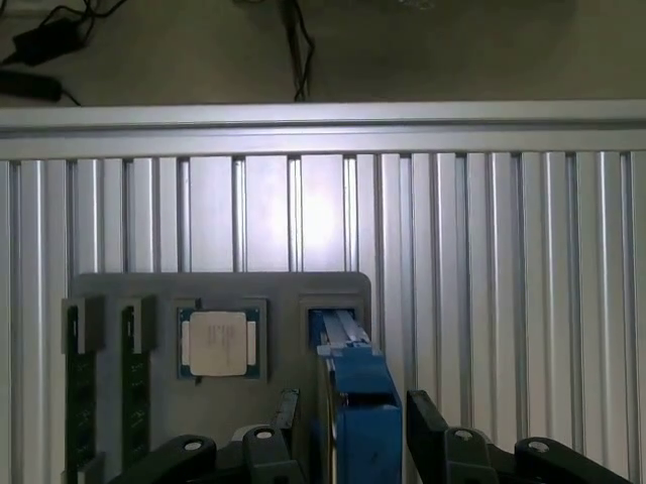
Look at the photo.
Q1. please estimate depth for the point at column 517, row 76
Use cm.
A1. 112.2 cm from the camera.

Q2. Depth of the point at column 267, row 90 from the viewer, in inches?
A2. About 44.3 in from the camera.

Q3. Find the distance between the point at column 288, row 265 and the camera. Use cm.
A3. Close to 27.9 cm.

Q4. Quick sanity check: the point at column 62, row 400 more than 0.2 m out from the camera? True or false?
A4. true

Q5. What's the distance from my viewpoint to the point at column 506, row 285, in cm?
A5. That's 28.1 cm.

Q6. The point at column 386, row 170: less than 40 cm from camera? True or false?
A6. true

